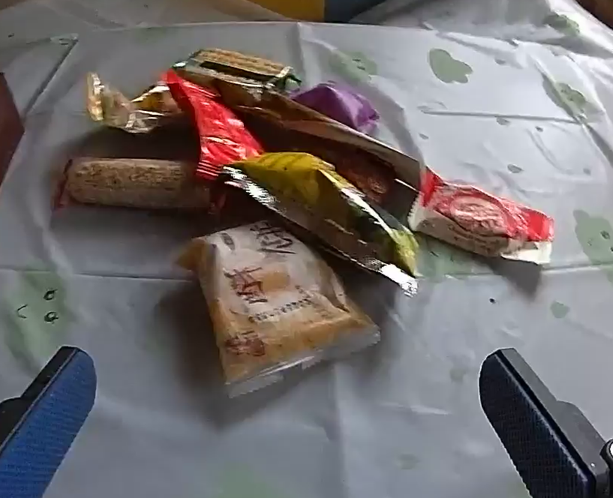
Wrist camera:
Which is the far one, the spot at (37,486) or the spot at (229,341)? Return JSON.
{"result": "spot at (229,341)"}

What distance separates the spot at (245,465) from the spot at (229,341)? I need it in centimeters. Return JSON.
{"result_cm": 5.4}

Quick one: depth of the spot at (578,457)? I need it in centimeters. Return JSON.
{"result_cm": 6.6}

